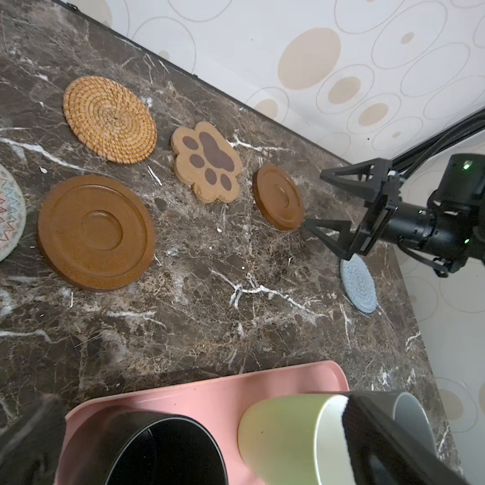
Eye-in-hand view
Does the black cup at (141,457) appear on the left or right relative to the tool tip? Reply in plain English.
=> Aligning the TCP with the black cup at (141,457) requires a shift to the left.
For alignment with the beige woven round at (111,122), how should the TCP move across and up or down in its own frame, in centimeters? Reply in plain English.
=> To center the beige woven round at (111,122) on the tool axis, the gripper moves 10.3 centimeters left and 6.8 centimeters up.
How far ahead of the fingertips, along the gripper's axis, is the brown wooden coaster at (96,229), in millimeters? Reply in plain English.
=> Ignoring sideways offset, the brown wooden coaster at (96,229) is ahead of the fingertips along the gripper's axis by 195 millimeters.
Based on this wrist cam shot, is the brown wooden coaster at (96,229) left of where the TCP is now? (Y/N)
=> Y
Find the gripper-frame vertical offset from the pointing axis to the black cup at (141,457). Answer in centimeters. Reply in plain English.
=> The up/down move of the end effector in its own frame that lines it up with the black cup at (141,457) is 15.8 centimeters down.
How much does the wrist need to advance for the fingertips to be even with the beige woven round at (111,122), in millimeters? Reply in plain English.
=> In the pointing direction, the distance still to close between the jaws and the beige woven round at (111,122) is 292 millimeters.
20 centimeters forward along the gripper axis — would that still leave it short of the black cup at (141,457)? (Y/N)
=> N
